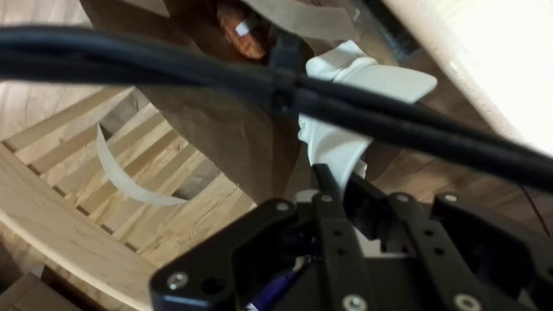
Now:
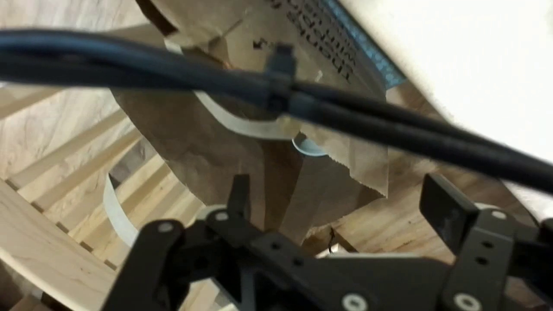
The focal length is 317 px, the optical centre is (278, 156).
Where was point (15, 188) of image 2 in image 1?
[12, 150]
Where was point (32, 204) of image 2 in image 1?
[28, 166]
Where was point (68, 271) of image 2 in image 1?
[64, 233]
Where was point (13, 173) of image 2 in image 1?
[9, 135]
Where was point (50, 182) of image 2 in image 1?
[48, 146]
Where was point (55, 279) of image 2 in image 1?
[51, 240]
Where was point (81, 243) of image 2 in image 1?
[78, 207]
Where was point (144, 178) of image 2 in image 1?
[143, 148]
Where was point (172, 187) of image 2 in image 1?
[170, 159]
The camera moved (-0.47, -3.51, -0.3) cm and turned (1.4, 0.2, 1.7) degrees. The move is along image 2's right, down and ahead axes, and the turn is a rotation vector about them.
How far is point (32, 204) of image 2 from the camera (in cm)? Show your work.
Same point in image 1: (28, 166)
Lens distortion: small
With the camera's turn undone = (28, 166) rotated by (-1.4, -0.2, -1.7) degrees = (26, 181)
Disparity in y = 181 - 204 = -23 px
Pixels from centre = 181 - 156 = 25 px
Depth = (focal length · move down - pixels from centre · move ahead) / disparity = (317 · (-3.51) - 25 · (-0.3)) / (-23) = (-1112.67 - (-7.5)) / (-23) = -1105.17 / (-23) = 48.1 cm
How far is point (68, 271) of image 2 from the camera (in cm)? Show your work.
Same point in image 1: (64, 233)
Lens distortion: small
With the camera's turn undone = (64, 233) rotated by (-1.4, -0.2, -1.7) degrees = (63, 248)
Disparity in y = 248 - 271 = -23 px
Pixels from centre = 248 - 156 = 92 px
Depth = (focal length · move down - pixels from centre · move ahead) / disparity = (317 · (-3.51) - 92 · (-0.3)) / (-23) = (-1112.67 - (-27.6)) / (-23) = -1085.07 / (-23) = 47.2 cm
